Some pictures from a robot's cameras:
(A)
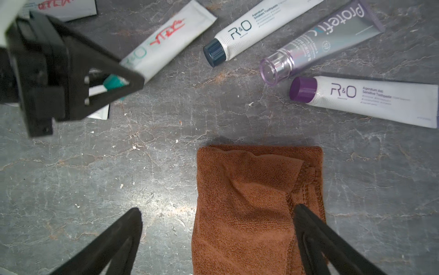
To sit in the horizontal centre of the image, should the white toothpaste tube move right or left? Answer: left
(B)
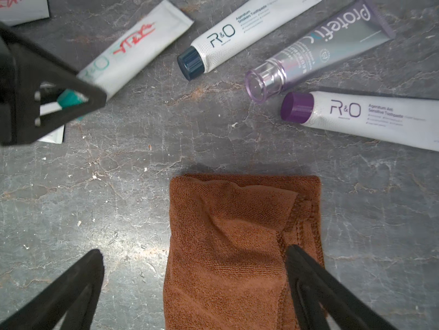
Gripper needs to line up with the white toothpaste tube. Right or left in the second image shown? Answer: right
